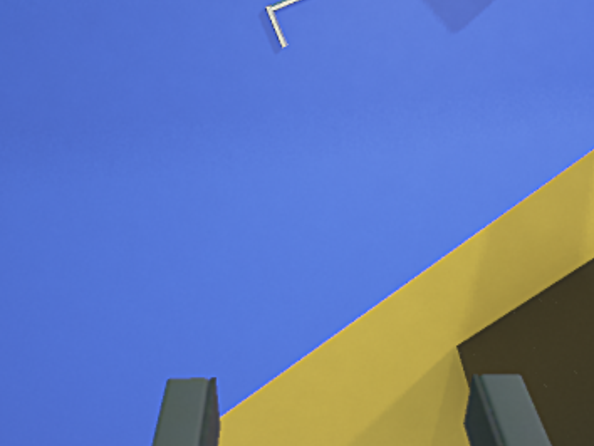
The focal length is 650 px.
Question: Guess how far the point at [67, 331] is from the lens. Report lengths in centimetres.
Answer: about 51.0 cm

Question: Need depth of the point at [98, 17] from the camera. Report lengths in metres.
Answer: about 0.379 m

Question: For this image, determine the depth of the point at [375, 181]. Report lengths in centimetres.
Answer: about 43.8 cm

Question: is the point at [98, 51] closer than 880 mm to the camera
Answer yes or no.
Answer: yes

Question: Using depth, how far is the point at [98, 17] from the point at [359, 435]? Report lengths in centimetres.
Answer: about 168.0 cm

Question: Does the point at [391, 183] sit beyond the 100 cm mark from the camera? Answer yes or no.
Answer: no

